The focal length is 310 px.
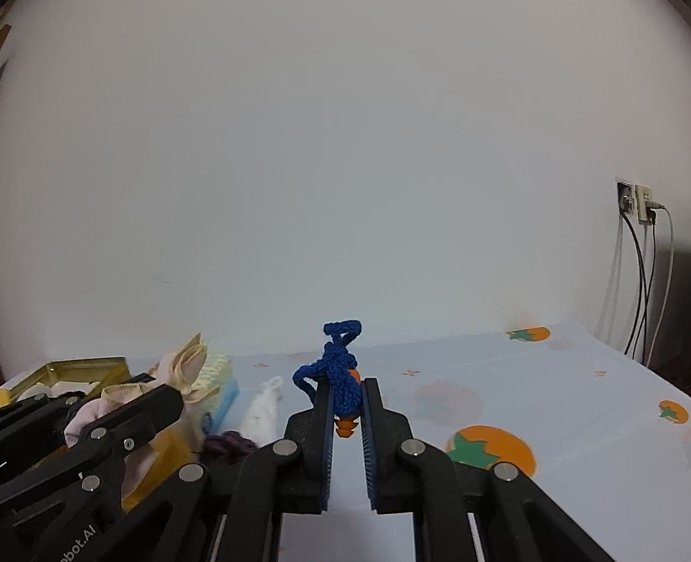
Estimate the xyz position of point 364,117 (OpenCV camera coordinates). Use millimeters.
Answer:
(28, -239, 400)

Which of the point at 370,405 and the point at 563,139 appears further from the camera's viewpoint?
the point at 563,139

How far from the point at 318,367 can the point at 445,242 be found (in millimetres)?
376

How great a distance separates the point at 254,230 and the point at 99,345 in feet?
1.314

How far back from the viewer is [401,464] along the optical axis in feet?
0.232

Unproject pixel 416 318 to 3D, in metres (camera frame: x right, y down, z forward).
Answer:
(0.112, 0.058, 0.467)

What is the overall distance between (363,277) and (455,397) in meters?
0.217

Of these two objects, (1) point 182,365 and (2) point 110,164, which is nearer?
(1) point 182,365

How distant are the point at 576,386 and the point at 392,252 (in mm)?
317

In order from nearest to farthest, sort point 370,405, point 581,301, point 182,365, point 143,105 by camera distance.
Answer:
point 370,405 < point 182,365 < point 143,105 < point 581,301

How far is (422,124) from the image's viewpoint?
406mm

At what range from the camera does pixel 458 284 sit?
0.459m

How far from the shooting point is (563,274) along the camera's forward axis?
1.528 ft

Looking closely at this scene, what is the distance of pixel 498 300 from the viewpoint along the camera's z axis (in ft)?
1.536

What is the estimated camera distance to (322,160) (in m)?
0.411

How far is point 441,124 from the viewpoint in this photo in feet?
1.336

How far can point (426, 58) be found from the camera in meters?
0.382

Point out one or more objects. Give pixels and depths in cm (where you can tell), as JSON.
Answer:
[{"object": "persimmon-print tablecloth", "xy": [564, 389], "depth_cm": 27.8}, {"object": "blue knitted cord toy", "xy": [338, 369]}]
